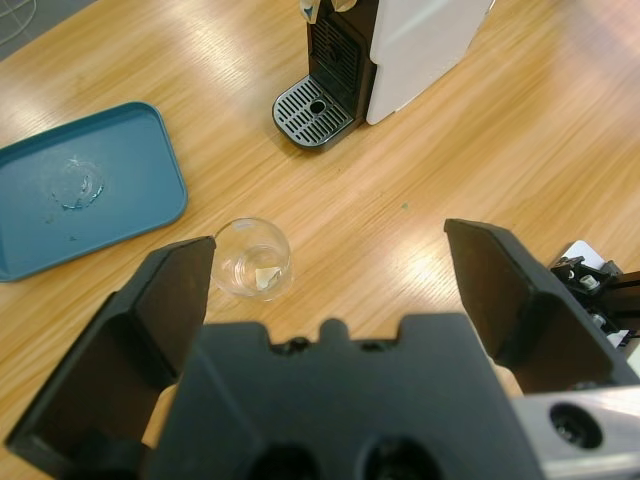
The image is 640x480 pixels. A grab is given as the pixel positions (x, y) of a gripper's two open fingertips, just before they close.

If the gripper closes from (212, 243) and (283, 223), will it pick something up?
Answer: Yes

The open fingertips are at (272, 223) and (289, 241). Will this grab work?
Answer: No

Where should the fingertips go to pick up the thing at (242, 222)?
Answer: [[254, 239], [258, 207]]

